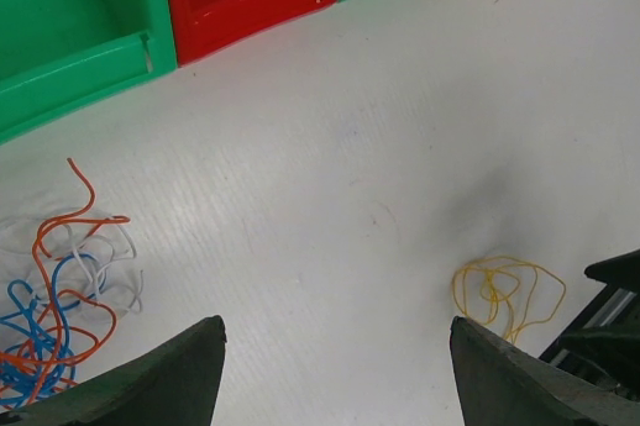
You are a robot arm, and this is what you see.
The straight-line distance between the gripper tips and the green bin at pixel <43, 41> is 23 cm.
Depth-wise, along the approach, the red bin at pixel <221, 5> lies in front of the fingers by 19 cm.
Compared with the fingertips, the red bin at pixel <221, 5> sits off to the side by 6 cm to the left.
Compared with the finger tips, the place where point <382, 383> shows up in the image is lower.
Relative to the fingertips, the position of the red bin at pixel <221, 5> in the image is higher.
